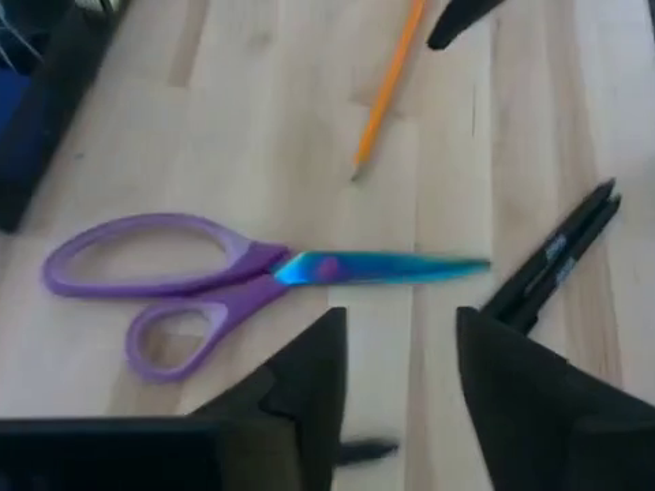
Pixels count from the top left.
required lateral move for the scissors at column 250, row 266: Left
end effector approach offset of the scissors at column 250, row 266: 0.110 metres
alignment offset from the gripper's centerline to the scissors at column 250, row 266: Left 0.067 metres, down 0.029 metres
